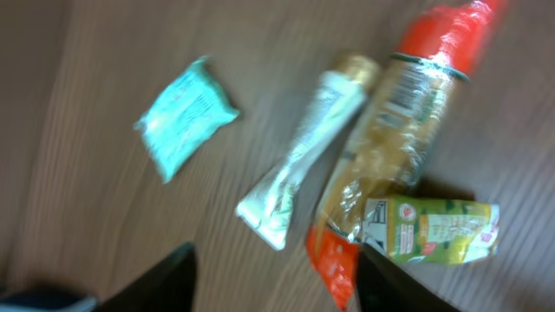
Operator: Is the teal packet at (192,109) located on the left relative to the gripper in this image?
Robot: Yes.
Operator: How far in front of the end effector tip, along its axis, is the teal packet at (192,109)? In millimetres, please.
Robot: Roughly 237 millimetres.
